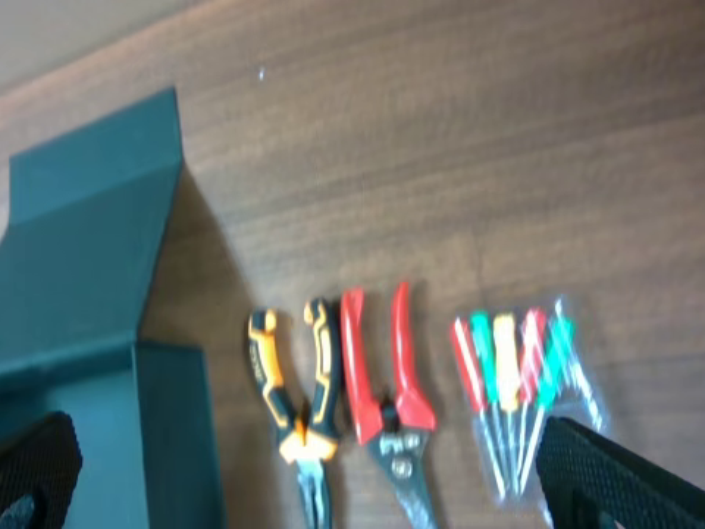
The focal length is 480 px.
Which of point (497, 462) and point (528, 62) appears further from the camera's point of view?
point (528, 62)

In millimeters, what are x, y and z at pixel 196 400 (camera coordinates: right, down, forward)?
(-112, 97, 331)

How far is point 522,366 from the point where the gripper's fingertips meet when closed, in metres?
0.228

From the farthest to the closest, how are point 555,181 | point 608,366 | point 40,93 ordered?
point 40,93 → point 555,181 → point 608,366

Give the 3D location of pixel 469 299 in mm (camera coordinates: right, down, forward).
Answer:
(76, 23, 320)

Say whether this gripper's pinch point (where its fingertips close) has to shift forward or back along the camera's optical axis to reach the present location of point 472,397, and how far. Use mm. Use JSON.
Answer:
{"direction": "forward", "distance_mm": 201}

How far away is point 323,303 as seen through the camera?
32.7 cm

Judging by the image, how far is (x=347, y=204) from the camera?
1.168 feet

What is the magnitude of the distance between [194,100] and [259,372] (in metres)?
0.251

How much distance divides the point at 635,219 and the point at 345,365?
20.1cm

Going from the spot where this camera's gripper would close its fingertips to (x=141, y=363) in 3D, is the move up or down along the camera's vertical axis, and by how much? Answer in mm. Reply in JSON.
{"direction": "down", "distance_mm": 26}

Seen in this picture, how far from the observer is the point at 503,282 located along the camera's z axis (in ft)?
1.043

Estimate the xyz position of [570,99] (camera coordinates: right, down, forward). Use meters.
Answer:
(0.147, -0.112, 0.335)

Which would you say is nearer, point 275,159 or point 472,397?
point 472,397

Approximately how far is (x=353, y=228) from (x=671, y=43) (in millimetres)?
240

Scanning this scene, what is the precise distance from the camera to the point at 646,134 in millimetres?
318

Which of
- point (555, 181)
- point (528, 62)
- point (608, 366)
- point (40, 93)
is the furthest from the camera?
point (40, 93)

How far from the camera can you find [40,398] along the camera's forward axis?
0.379m

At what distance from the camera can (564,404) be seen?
293mm

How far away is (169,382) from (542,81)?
32.7cm

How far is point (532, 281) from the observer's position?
314 millimetres

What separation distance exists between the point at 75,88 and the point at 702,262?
538mm

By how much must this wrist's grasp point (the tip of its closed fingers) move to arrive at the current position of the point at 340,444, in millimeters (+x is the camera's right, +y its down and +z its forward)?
(0, 85, 223)

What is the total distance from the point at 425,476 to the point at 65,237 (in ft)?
1.117

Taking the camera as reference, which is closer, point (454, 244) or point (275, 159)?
point (454, 244)

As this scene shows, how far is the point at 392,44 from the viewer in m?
0.378

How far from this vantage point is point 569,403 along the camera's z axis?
29.2 centimetres
